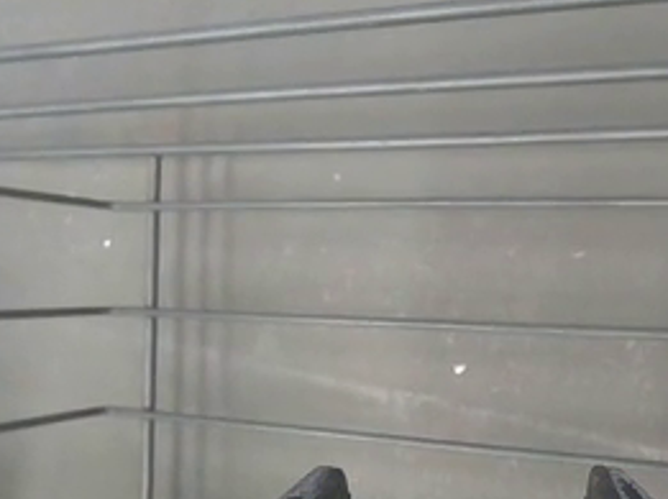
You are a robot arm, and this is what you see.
Q: From the camera's point of view, is pixel (x=75, y=313) more than 20 cm away?
a. Yes
b. No
A: a
Q: From the camera's point of view, is pixel (x=515, y=239) more than 60 cm away?
a. Yes
b. No
A: b
Q: From the camera's point of view, is pixel (x=223, y=477) more than 50 cm away?
a. Yes
b. No
A: b
